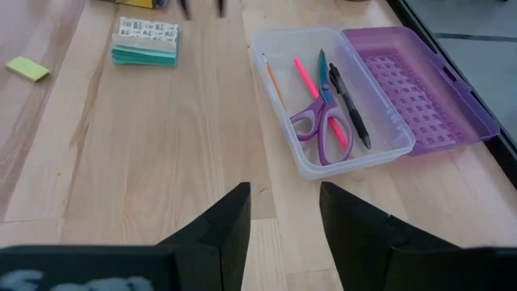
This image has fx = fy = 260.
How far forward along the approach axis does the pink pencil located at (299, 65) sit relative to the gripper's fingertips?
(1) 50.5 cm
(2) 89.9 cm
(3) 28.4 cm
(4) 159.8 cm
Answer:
3
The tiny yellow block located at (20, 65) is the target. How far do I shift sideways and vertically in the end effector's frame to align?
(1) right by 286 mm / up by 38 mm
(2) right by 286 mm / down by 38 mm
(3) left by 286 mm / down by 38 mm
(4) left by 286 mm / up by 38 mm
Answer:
4
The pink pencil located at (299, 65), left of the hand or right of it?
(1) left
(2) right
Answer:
2
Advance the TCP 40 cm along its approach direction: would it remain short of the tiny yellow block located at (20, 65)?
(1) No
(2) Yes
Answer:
1
